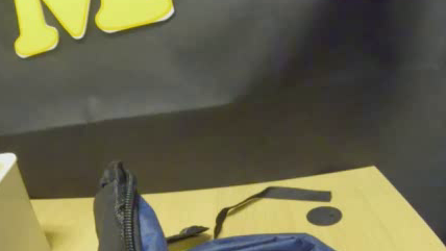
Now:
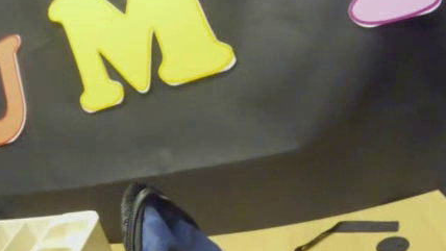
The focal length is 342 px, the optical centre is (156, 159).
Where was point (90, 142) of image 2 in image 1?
[19, 88]
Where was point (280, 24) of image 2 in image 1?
out of view
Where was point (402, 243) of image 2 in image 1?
[334, 213]
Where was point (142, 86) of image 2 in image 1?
[77, 32]
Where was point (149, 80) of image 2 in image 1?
[85, 26]
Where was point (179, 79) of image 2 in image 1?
[115, 27]
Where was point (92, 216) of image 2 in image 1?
[9, 158]
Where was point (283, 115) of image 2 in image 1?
[216, 69]
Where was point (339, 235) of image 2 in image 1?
[268, 201]
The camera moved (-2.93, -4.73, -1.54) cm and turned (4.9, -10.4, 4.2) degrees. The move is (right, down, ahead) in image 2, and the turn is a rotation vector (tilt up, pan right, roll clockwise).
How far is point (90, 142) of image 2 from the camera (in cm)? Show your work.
Match in image 1: (19, 88)
Lens distortion: too large to triangulate
Estimated depth ≈ 74.4 cm
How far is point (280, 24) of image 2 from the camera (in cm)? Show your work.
Match in image 1: out of view, so can't triangulate
Estimated depth ≈ 48.8 cm
